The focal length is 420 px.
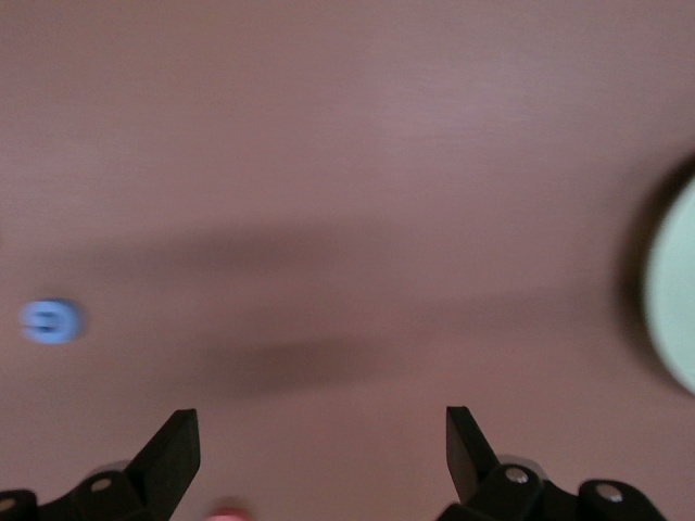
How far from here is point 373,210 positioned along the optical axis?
27.4 cm

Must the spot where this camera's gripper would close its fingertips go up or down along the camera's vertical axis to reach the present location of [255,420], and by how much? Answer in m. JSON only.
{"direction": "down", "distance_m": 0.056}

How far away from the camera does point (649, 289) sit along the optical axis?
269mm

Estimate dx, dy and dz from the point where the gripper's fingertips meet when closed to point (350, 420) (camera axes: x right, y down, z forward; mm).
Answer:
(11, 56, 142)

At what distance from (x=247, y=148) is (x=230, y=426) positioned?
19.8cm

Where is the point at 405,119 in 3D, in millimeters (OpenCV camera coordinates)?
(35, -89, 263)

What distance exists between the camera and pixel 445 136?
10.45 inches

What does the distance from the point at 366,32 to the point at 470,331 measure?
20.6 centimetres

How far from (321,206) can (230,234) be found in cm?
6.3

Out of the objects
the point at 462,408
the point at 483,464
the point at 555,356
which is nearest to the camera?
the point at 483,464

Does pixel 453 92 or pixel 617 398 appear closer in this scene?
pixel 453 92

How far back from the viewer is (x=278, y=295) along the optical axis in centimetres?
28.6

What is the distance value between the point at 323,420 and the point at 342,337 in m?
0.066

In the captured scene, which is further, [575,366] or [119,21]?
[575,366]

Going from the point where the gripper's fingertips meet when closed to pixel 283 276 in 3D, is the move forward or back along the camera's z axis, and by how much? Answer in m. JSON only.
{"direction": "forward", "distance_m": 0.119}

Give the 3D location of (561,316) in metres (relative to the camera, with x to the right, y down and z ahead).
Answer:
(0.147, 0.038, 0.290)

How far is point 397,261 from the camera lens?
282mm

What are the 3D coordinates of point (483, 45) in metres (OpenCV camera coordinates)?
(0.082, -0.133, 0.255)

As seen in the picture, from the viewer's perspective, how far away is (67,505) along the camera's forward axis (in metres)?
0.100

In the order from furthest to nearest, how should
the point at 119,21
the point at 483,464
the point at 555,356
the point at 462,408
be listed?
the point at 555,356 > the point at 119,21 > the point at 462,408 > the point at 483,464

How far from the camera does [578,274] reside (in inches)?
11.19

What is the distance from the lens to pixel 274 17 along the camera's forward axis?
0.250 metres

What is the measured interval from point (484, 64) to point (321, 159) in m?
0.116

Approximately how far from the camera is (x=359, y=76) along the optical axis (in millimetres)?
258

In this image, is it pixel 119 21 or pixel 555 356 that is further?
pixel 555 356

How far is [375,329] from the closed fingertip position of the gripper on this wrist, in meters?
0.131

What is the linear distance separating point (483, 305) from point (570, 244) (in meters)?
0.070
